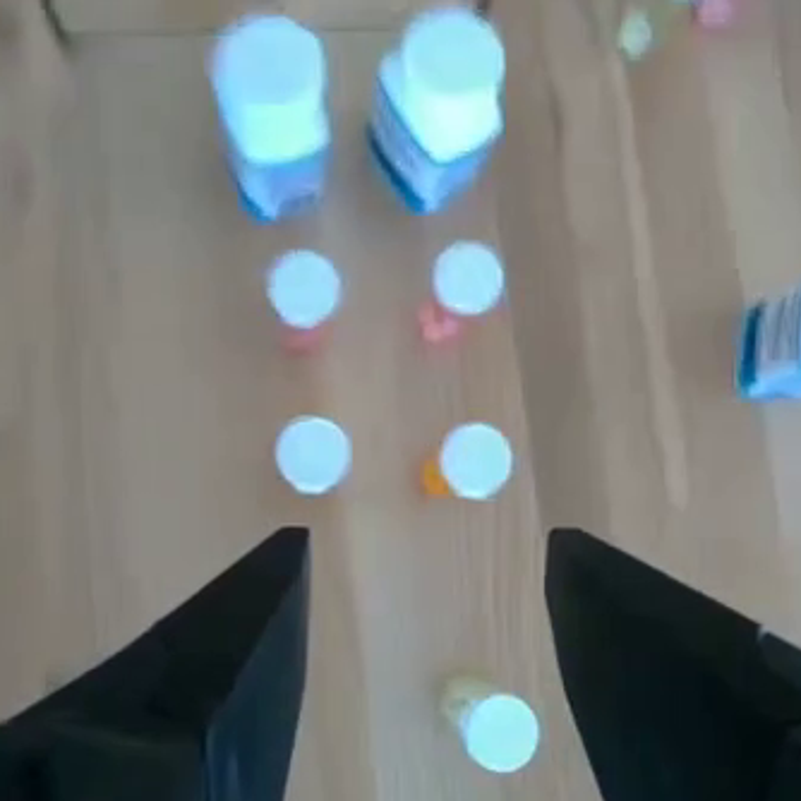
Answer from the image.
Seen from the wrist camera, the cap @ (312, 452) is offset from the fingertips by 0.025 m to the left.
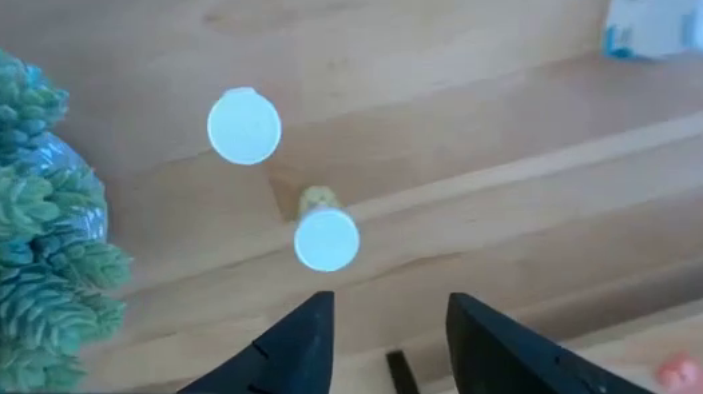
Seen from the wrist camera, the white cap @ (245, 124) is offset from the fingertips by 0.049 m to the left.
